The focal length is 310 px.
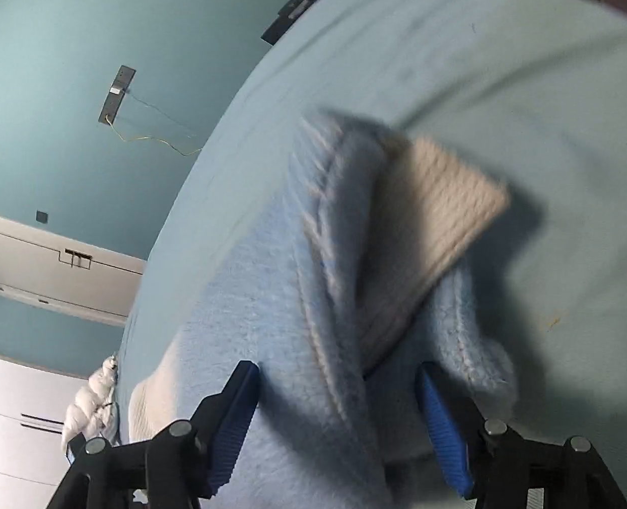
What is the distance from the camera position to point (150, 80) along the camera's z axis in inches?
51.23

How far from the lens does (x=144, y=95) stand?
4.406ft

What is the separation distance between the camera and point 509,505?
0.043 m

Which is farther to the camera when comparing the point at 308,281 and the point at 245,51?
the point at 245,51

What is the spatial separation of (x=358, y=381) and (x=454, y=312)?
4.7 centimetres

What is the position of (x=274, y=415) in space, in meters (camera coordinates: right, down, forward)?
(-0.018, 0.068, 0.118)

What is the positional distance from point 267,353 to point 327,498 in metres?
0.069

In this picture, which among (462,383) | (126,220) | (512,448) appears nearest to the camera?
(512,448)

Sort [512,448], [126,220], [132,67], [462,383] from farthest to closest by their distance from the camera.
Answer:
[126,220] → [132,67] → [462,383] → [512,448]

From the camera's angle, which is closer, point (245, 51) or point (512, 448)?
point (512, 448)

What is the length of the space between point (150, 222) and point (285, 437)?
210.9 centimetres

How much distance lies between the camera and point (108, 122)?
4.440 feet

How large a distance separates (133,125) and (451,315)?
1.871 metres

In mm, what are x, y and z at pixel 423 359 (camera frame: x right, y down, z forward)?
(45, 42, 114)

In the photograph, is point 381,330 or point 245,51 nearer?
point 381,330

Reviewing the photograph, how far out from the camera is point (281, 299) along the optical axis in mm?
128

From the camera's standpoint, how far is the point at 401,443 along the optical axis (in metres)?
0.111

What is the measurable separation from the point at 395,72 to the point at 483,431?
0.865 feet

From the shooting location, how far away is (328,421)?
10.5 cm

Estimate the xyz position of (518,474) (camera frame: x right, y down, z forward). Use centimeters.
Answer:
(5.3, 5.6, 5.2)

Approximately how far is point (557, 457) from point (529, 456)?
1.1 centimetres

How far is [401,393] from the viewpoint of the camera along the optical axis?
0.382 ft

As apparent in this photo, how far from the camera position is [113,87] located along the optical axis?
123.6 centimetres
